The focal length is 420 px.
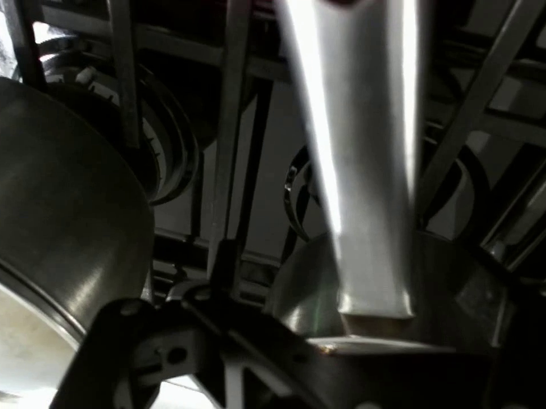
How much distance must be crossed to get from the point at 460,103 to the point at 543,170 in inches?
2.49

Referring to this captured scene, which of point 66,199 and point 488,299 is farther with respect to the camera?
point 66,199

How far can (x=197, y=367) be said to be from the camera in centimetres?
11.6

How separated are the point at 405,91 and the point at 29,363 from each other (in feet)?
0.579

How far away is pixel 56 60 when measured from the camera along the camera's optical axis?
0.256 m

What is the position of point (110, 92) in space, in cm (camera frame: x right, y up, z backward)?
(-9.8, 6.8, -25.2)

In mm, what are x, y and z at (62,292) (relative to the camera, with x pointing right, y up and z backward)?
(-77, -32, -151)

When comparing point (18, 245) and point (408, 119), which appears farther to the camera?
point (18, 245)

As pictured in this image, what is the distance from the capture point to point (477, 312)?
0.477 feet

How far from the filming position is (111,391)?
8.1 centimetres

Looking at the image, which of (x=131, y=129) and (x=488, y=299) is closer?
(x=488, y=299)

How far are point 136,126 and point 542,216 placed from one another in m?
0.214

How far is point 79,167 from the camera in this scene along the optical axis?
18.4 cm

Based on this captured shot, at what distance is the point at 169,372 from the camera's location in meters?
0.114

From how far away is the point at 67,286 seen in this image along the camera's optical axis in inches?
6.09

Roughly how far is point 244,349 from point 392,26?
0.075 meters

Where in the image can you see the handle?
(371,158)

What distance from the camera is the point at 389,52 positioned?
0.093 meters
